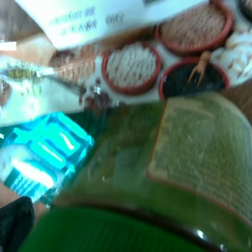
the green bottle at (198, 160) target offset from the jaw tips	1.7 cm right, 3.5 cm up and 1.7 cm back
